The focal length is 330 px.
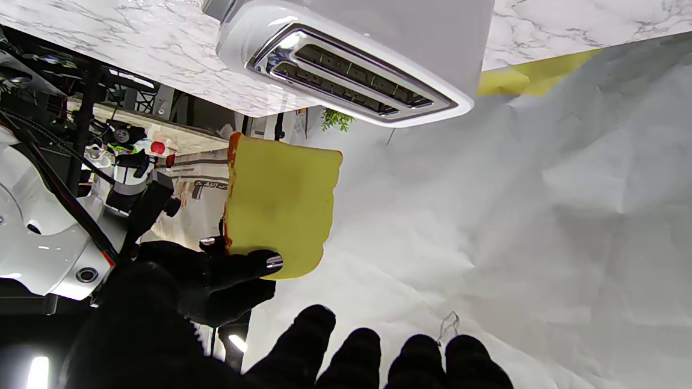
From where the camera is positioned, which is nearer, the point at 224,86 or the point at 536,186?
the point at 536,186

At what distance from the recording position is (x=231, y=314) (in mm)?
299

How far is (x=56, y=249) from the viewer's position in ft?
0.70

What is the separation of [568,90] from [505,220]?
1.083 ft

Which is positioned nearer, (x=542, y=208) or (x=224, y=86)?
(x=542, y=208)

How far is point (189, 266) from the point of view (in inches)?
10.51

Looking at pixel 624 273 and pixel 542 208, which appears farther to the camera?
pixel 542 208

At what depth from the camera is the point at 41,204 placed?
0.22 m

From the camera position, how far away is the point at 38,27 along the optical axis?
2.101ft

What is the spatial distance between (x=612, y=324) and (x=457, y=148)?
0.47 metres

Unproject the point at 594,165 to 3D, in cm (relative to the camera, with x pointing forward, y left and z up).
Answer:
(70.4, -51.7, 6.1)

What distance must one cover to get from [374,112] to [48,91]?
61.95 inches

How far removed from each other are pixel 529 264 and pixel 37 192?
2.657 ft

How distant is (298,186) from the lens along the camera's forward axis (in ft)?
1.01

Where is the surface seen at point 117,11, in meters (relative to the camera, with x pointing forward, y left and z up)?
(0.541, 0.385, 0.309)

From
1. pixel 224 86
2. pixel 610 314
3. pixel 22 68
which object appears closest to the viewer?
pixel 610 314

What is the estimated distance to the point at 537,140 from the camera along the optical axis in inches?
31.06

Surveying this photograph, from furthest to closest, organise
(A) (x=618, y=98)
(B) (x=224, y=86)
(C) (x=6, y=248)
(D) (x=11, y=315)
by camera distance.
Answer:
1. (D) (x=11, y=315)
2. (B) (x=224, y=86)
3. (A) (x=618, y=98)
4. (C) (x=6, y=248)

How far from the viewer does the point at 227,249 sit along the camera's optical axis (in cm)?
29.1

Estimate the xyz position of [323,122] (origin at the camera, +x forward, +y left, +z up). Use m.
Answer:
(1.066, 0.074, 0.232)

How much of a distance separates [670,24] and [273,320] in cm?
109.8

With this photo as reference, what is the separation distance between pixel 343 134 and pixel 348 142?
0.104ft

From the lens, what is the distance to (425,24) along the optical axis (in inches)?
9.72
